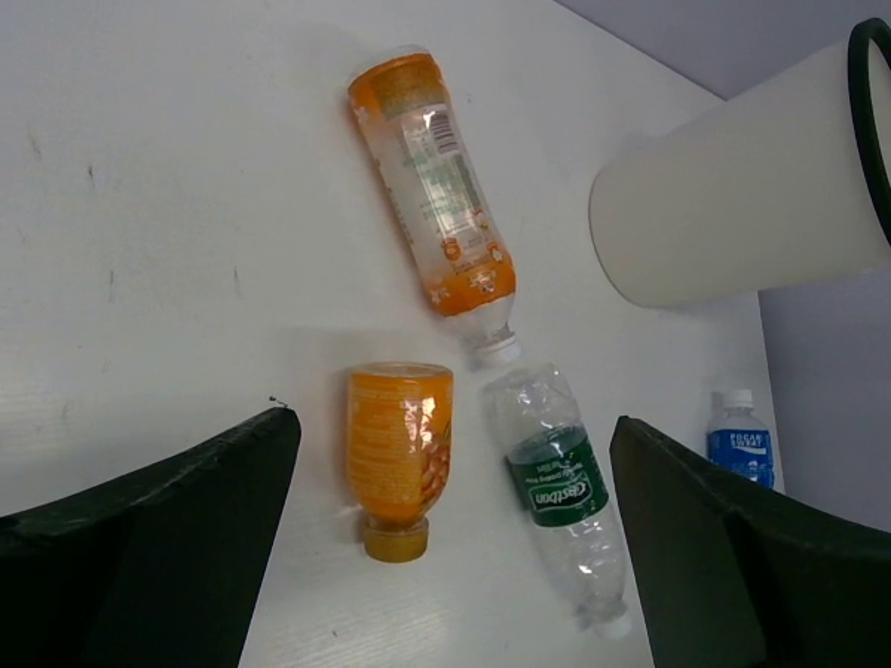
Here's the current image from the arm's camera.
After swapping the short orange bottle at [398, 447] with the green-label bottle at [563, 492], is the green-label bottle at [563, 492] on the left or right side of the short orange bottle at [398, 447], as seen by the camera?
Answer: left
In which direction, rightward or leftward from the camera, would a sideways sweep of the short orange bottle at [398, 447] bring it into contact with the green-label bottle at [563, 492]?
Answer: rightward
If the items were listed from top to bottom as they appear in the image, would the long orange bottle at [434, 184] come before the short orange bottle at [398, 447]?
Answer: yes
